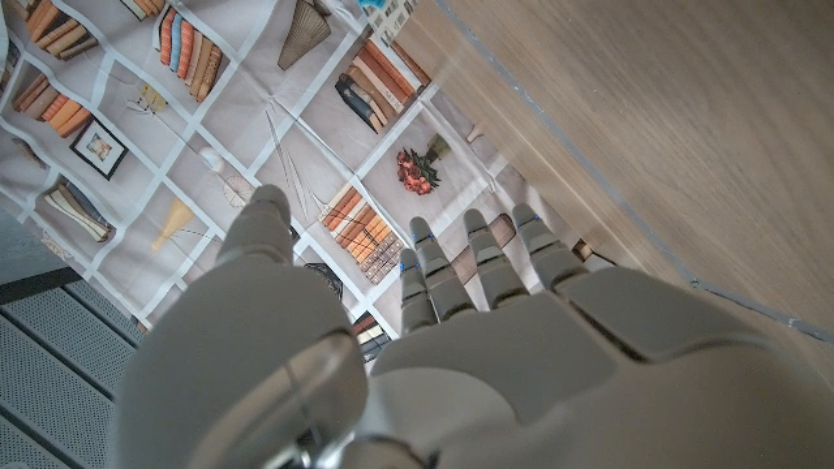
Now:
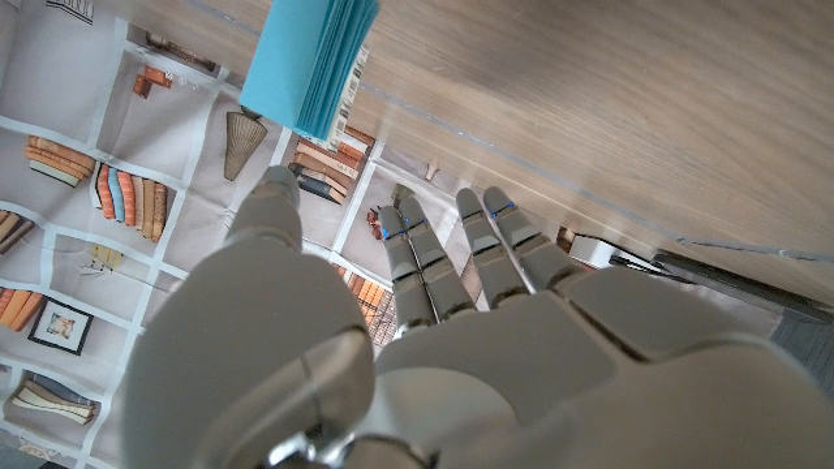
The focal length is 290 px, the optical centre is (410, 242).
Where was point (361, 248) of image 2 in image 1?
[383, 181]
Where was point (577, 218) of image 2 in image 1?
[603, 234]
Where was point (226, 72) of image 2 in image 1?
out of view
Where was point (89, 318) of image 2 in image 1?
[124, 150]
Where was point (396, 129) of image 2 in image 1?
[458, 74]
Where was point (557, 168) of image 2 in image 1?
[599, 158]
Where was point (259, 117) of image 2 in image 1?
[328, 16]
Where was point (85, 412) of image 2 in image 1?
[102, 231]
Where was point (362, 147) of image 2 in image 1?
[416, 84]
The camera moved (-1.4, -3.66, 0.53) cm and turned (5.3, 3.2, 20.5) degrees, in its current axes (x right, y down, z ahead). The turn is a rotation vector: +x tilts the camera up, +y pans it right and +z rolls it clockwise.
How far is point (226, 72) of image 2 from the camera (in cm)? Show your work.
Same point in image 1: out of view, so can't triangulate
Depth by eye ≈ 55.0 cm
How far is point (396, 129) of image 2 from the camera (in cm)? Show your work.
Same point in image 1: (458, 74)
Lens distortion: small, but non-square pixels can throw off triangulation
Depth by eye ≈ 41.5 cm
